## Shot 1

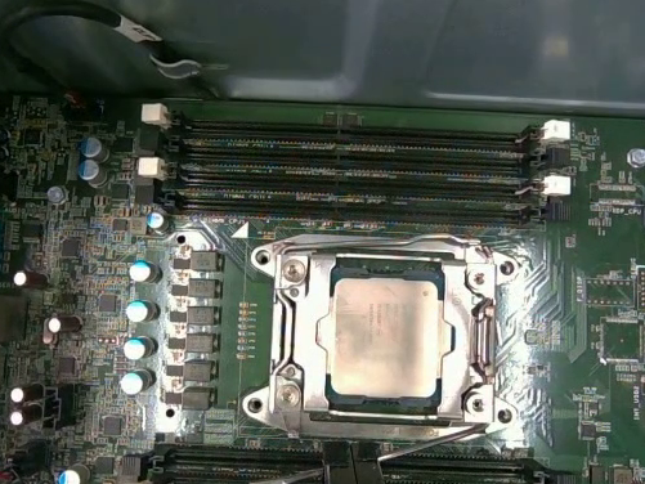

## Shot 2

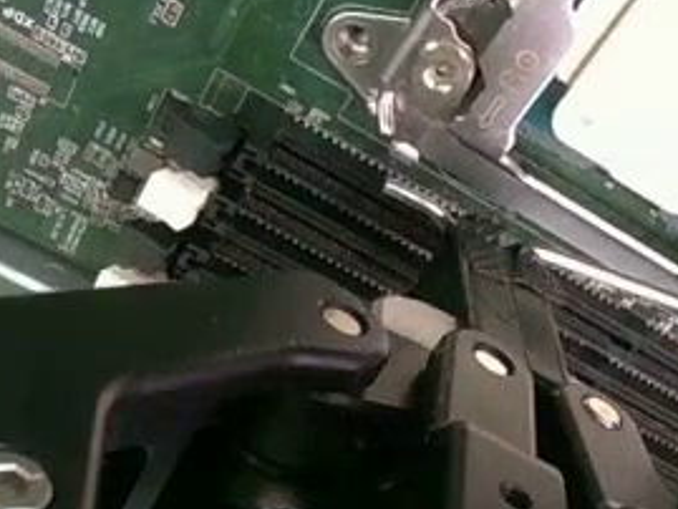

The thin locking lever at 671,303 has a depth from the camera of 16 centimetres.
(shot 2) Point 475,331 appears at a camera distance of 12 centimetres.
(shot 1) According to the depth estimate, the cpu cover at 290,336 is 19 centimetres from the camera.
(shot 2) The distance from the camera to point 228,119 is 15 centimetres.
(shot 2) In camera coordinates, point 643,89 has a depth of 14 centimetres.
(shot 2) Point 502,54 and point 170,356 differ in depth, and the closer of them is point 170,356.
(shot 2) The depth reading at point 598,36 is 14 centimetres.
